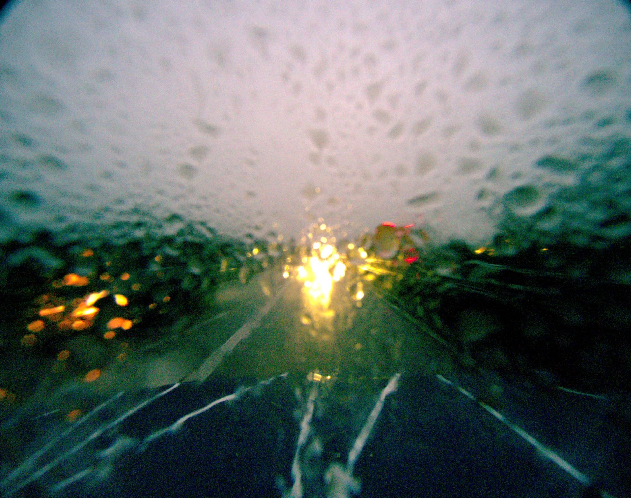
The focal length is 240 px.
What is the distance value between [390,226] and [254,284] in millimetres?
12092

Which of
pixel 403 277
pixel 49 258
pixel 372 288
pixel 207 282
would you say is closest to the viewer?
pixel 207 282

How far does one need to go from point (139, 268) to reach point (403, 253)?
60.9 ft

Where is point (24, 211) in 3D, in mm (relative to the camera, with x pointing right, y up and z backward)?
(-17225, 2216, -14355)

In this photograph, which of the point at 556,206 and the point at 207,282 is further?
the point at 556,206

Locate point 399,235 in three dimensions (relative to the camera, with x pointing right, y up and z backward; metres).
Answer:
(6.99, 1.12, -19.48)

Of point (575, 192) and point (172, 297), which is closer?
point (172, 297)

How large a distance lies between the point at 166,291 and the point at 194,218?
1984cm

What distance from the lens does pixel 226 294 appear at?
10.7 meters

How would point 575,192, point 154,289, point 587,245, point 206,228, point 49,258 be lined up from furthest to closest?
point 206,228, point 575,192, point 587,245, point 49,258, point 154,289

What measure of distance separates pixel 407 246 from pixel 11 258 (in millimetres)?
21683

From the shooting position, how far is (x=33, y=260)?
31.0 ft

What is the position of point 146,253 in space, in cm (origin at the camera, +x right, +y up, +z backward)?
(-1061, -29, -1504)

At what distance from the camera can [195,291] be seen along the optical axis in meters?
7.68

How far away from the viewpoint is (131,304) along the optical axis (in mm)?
5584

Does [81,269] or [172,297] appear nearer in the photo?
[172,297]

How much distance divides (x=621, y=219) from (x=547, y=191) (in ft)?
53.6

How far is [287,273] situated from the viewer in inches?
819

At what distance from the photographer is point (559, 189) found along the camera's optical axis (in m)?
37.3

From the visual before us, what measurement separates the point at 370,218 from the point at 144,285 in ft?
53.3

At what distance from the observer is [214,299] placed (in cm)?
855

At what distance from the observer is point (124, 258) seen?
13.4 meters

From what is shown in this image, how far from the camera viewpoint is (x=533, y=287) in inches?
128
